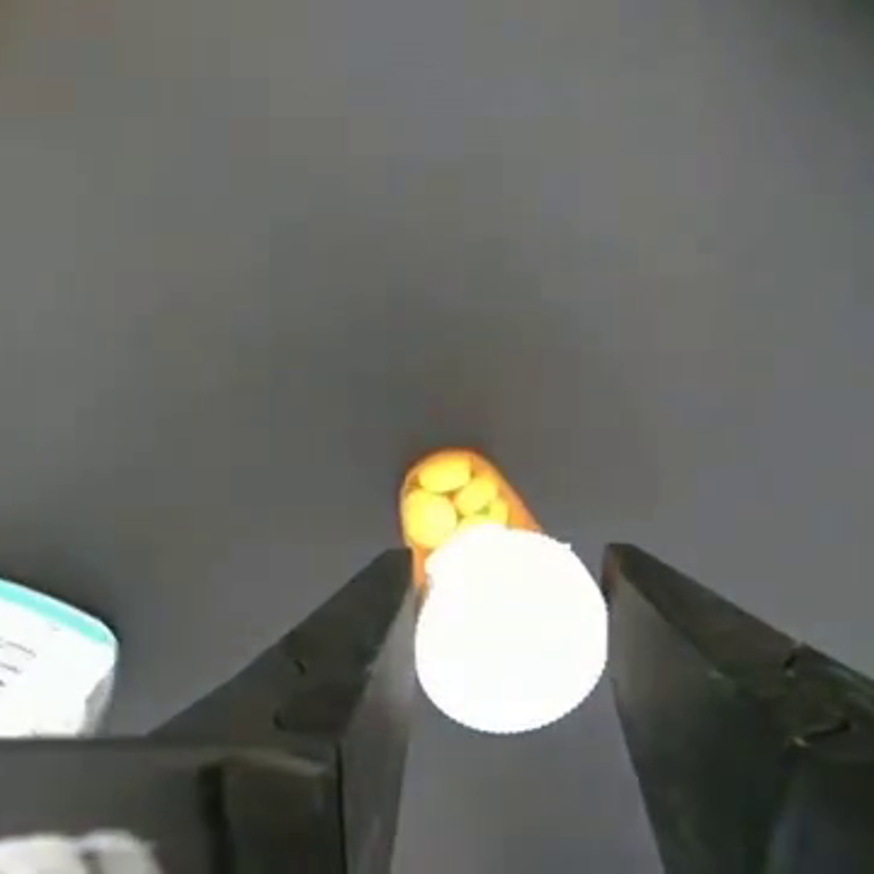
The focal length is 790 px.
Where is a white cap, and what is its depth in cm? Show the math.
Position in the image: (513, 615)
Endpoints: (511, 530), (511, 731)
Span in pixels = 731 - 530 = 201 px
Physical span ≈ 2.6 cm
Distance = focal length × physical span / span in pixels = 790 × 2.6 / 201 = 10.2 cm
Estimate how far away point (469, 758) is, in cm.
18.2
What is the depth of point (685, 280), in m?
0.158
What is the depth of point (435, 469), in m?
0.149
